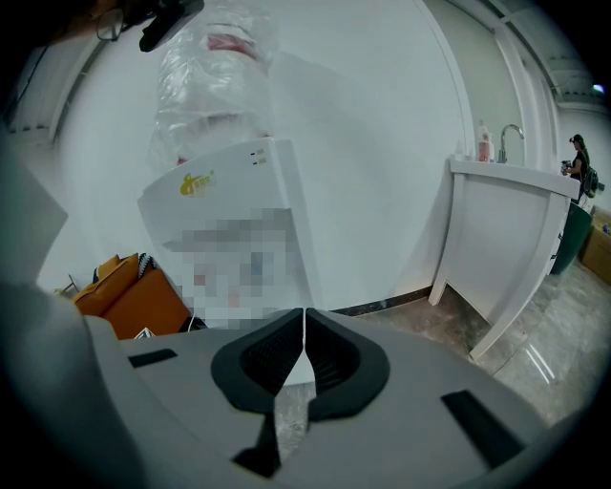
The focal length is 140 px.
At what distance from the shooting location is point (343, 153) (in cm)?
41.2

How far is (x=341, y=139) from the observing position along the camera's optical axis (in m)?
0.395

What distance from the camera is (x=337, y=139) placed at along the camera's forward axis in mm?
394

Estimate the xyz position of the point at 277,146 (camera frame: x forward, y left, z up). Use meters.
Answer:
(0.156, 0.037, 0.117)

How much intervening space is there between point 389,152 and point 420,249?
44.5 centimetres

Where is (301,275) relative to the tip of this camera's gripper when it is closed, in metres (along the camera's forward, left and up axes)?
(0.147, 0.004, -0.007)

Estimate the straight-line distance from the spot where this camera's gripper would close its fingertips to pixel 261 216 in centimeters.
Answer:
12.7

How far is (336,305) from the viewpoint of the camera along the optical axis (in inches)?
26.36

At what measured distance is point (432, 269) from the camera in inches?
24.16

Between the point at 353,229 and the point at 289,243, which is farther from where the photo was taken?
the point at 353,229

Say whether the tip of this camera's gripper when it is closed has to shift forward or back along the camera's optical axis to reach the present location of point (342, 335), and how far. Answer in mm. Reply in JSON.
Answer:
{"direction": "back", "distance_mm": 38}

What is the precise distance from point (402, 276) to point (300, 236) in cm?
65.1

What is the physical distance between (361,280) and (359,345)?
1.988ft

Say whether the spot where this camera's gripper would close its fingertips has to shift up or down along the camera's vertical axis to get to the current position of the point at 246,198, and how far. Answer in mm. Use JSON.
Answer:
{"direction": "up", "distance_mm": 109}

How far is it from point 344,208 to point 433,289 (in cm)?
71.9

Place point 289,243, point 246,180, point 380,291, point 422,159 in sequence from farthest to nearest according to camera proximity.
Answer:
point 380,291 > point 422,159 > point 289,243 > point 246,180

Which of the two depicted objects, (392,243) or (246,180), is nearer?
(246,180)

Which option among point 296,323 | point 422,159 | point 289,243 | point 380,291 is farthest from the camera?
point 380,291

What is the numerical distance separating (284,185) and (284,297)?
0.208 m

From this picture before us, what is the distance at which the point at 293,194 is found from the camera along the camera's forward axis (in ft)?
0.592

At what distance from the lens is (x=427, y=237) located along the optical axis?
0.539m

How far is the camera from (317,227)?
0.512 meters

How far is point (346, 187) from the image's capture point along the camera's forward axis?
1.501 ft

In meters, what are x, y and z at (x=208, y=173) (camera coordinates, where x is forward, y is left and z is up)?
(0.153, 0.126, 0.088)

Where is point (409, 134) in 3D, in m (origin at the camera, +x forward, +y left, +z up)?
(0.380, -0.363, 0.387)

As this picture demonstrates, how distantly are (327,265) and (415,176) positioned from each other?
48.8cm

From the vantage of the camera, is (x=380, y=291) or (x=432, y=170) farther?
(x=380, y=291)
